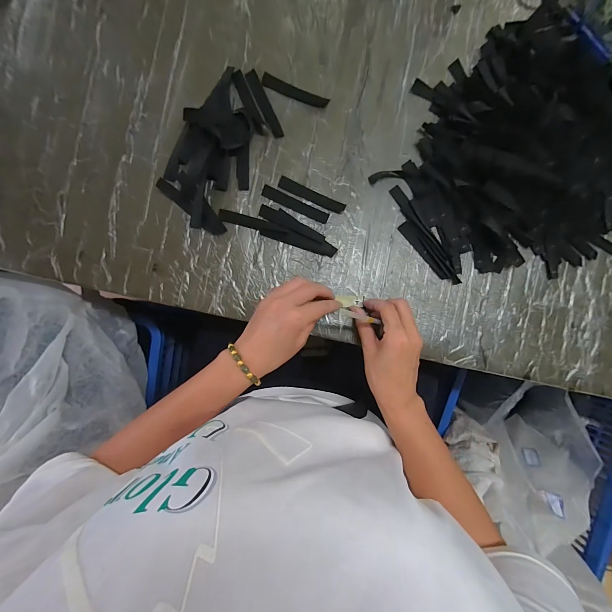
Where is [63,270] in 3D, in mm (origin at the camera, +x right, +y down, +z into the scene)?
(-298, -44, 358)

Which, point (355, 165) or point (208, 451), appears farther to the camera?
point (355, 165)

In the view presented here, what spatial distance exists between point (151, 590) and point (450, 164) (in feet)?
1.56

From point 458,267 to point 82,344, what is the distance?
0.52 m

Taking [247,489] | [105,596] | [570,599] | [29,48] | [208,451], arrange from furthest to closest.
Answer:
[29,48]
[570,599]
[208,451]
[247,489]
[105,596]

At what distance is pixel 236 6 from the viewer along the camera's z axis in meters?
0.38

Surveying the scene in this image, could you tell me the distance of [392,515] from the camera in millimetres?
194

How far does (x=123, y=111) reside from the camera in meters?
0.37

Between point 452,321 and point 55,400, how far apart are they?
521 mm

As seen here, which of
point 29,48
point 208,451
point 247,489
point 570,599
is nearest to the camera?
point 247,489

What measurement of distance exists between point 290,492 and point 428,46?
548 millimetres

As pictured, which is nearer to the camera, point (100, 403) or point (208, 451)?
point (208, 451)

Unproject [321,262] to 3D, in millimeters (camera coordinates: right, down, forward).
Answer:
(20, -57, 383)

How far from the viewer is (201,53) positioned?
377 mm

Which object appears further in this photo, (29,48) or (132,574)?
(29,48)

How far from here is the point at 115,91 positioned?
369 millimetres

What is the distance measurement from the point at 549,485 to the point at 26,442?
0.82 m

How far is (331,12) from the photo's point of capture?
1.265 feet

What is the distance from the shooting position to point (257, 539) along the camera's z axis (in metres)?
0.17

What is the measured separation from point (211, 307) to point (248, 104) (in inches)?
10.53

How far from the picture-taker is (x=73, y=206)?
36.2 centimetres

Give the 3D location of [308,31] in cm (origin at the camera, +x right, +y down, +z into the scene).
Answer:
(0.3, -36.2, 38.5)

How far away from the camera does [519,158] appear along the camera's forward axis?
0.37 metres
